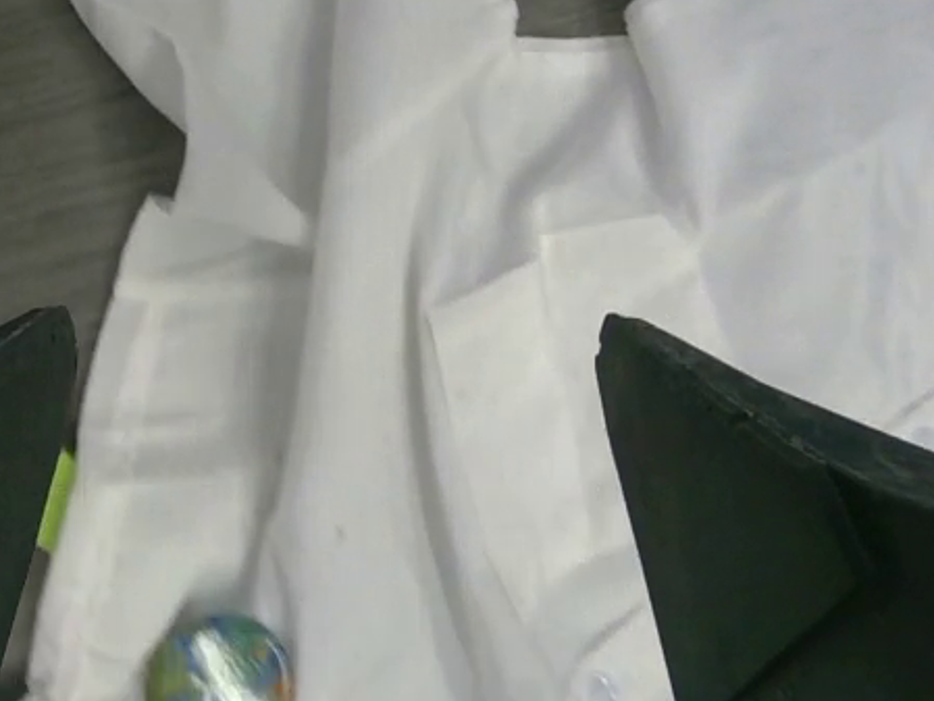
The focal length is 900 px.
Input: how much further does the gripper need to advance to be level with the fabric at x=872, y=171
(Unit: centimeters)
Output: About 15.7 centimetres.
